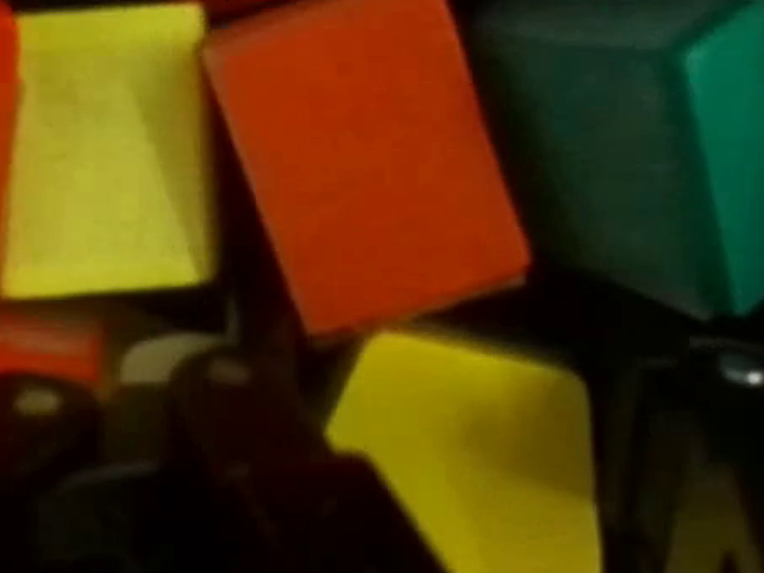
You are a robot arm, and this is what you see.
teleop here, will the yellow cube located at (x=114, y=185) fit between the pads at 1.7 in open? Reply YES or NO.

YES

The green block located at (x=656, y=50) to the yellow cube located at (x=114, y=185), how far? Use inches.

2.4

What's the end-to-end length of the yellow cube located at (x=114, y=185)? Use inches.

1.3

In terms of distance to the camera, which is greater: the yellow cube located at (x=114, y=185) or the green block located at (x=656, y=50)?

yellow cube

